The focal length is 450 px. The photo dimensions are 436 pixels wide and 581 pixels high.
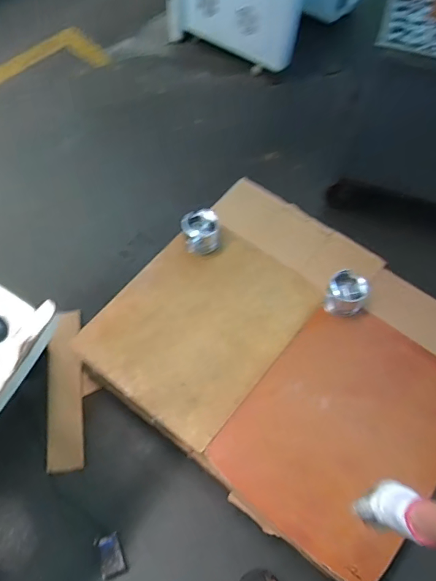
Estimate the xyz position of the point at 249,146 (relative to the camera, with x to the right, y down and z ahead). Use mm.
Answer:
(122, -589, 1968)

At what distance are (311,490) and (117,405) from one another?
64.0 cm

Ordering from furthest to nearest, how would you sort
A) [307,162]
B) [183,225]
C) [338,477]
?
[307,162], [183,225], [338,477]

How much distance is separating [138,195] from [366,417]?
1.366 m

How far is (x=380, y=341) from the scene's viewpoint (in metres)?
1.435

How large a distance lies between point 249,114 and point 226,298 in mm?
930

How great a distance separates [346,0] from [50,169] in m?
1.719

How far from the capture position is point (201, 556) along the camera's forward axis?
1.222 metres

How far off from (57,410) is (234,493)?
62.9 cm

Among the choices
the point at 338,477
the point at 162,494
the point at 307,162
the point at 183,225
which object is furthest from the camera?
the point at 307,162

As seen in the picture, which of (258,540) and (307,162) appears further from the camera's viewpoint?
(307,162)

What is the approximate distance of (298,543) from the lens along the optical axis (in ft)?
3.639

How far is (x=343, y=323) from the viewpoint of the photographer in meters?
1.459

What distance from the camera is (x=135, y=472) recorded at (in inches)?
51.51

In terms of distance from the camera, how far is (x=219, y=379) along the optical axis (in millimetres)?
1290

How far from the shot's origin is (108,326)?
1.401 m

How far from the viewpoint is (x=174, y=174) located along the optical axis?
6.784ft

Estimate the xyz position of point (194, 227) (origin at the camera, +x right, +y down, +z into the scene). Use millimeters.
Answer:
(-84, -198, 1503)

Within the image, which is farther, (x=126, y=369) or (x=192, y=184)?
(x=192, y=184)

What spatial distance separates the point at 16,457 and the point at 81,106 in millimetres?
1597

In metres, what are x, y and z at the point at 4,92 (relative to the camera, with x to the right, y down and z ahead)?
(-1.044, -0.945, 2.239)

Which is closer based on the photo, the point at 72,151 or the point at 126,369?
the point at 126,369

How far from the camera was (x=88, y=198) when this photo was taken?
1.996 metres
